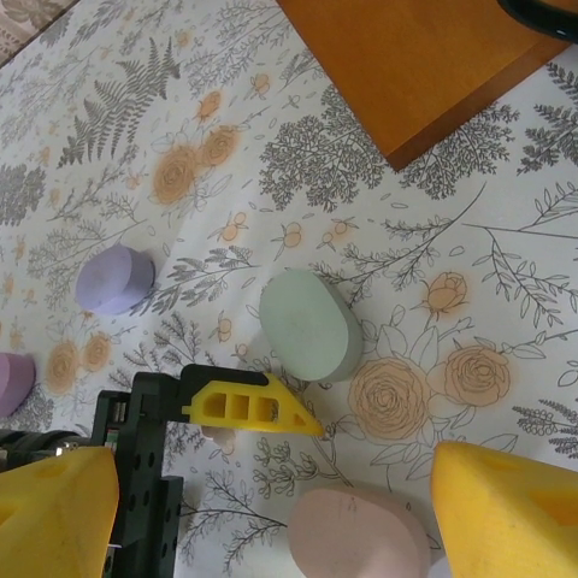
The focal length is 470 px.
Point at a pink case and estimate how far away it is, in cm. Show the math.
Location: (355, 530)
Endpoints: (288, 532), (424, 532)
Size in the image = 424 - 288 = 136 px
True size: about 5.8 cm
Distance from the camera = focal length * true size / size in the image = 470 * 5.8 / 136 = 20.0 cm
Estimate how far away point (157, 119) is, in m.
0.371
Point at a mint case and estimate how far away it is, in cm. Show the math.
Location: (308, 323)
Endpoints: (275, 276), (344, 379)
Size in the image = sqrt((344 - 275)^2 + (379 - 276)^2) = 124 px
True size: about 6.2 cm
Distance from the camera = focal length * true size / size in the image = 470 * 6.2 / 124 = 23.5 cm
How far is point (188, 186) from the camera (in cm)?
33.3
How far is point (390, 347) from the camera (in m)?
0.227
